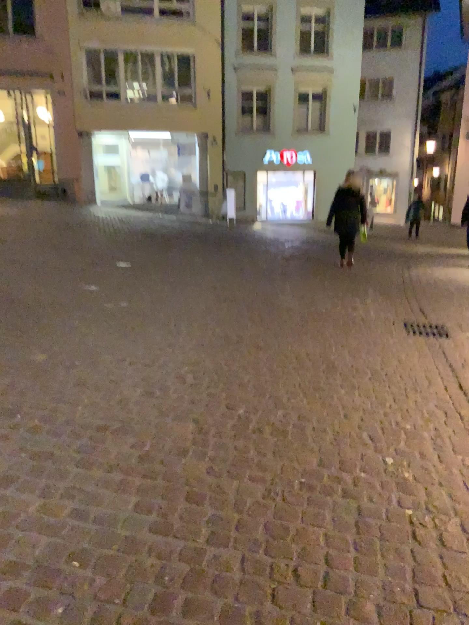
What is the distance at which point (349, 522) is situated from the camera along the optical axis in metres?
2.00

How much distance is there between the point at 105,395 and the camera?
2990mm

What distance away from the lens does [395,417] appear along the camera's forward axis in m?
2.95

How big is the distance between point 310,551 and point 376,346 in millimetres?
2529

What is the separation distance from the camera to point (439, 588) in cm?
172

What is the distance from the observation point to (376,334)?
446 centimetres

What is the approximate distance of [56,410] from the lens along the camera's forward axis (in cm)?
278

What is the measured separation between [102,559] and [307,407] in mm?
1552

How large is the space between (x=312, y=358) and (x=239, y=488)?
1.75 metres

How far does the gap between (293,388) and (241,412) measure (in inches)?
19.8

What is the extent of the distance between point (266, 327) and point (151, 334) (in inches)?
40.1

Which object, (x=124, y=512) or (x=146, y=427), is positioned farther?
(x=146, y=427)

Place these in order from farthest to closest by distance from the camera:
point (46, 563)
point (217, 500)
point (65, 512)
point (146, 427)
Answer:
point (146, 427) → point (217, 500) → point (65, 512) → point (46, 563)

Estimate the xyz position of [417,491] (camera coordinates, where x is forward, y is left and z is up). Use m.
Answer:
(2.23, -0.79, -0.79)

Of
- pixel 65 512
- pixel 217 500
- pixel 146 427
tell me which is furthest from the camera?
pixel 146 427

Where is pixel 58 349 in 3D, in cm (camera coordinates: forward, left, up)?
(369, 124, -31)

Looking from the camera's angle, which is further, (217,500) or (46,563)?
(217,500)

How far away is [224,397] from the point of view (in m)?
3.06

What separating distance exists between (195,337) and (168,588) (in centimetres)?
260

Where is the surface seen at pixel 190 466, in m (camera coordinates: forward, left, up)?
(2.33, 0.19, -0.72)

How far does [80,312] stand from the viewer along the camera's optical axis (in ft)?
15.2

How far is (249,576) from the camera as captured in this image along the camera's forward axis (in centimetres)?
171

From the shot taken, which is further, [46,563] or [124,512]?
[124,512]
